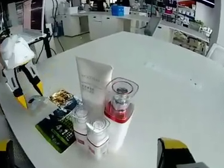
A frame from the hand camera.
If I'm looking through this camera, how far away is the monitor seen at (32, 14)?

The monitor seen at (32, 14) sits about 537 millimetres away.

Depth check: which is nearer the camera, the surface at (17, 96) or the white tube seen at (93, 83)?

I'd say the white tube seen at (93, 83).

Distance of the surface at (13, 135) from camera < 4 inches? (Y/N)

N

